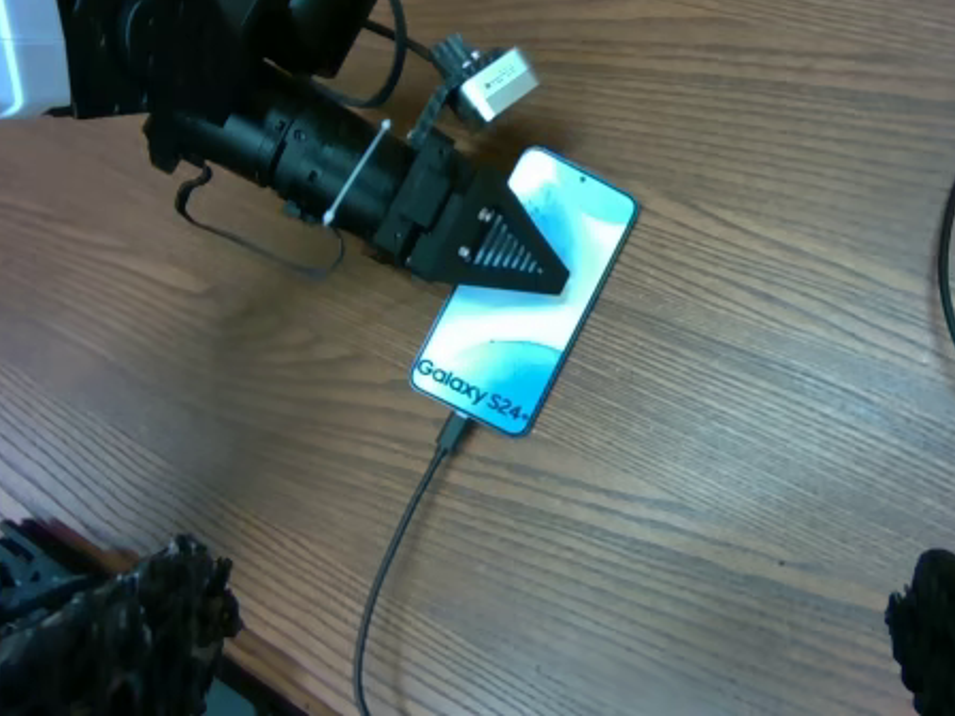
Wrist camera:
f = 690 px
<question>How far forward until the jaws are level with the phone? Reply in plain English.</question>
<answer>302 millimeters.</answer>
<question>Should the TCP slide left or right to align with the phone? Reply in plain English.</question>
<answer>The answer is left.</answer>
